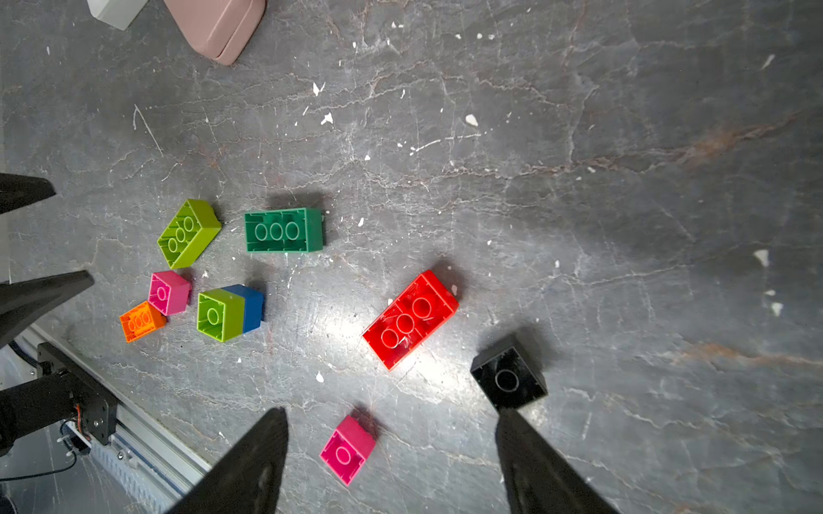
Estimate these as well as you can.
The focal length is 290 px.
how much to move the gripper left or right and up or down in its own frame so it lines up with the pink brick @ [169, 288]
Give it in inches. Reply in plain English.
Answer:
Move 9.1 inches left and 2.6 inches down.
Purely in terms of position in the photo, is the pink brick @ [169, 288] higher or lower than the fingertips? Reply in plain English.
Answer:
The pink brick @ [169, 288] is higher in the photo.
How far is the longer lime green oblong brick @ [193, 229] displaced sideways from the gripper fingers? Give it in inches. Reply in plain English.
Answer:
From here, 7.6 inches left.
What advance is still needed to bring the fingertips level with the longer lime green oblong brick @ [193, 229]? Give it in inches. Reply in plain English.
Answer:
About 7.5 inches along the axis.
